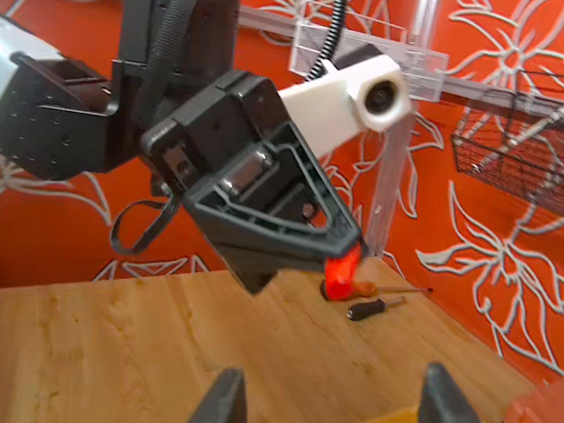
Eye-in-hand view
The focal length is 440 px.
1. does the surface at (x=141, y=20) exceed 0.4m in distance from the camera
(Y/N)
N
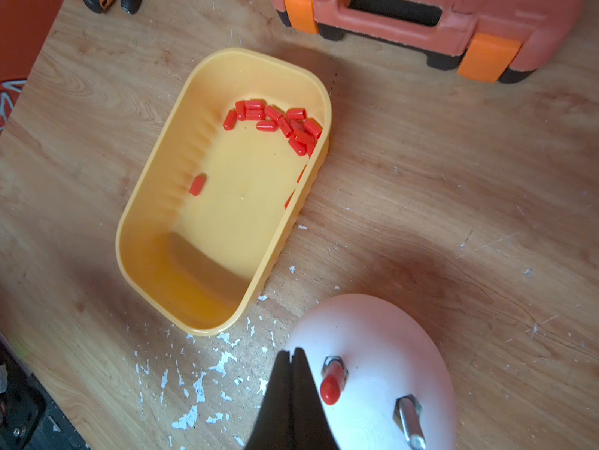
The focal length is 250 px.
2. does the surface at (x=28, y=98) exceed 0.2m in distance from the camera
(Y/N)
Y
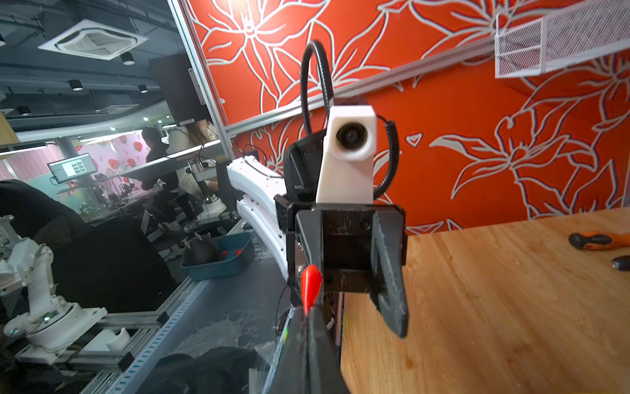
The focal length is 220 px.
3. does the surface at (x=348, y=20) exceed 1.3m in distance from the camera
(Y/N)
N
